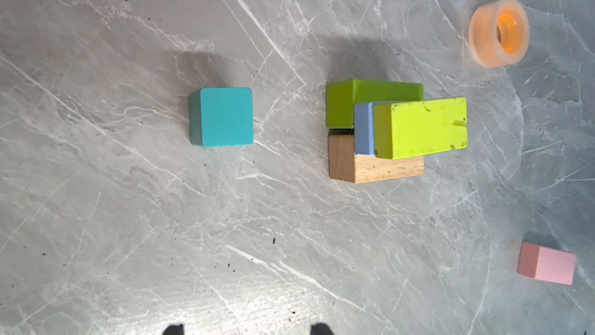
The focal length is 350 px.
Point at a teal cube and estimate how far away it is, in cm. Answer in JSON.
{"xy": [222, 115], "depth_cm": 18.7}
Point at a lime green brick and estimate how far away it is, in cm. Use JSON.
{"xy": [421, 127], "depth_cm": 20.0}
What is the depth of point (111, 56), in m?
0.195
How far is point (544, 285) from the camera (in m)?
0.347
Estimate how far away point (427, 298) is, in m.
0.289
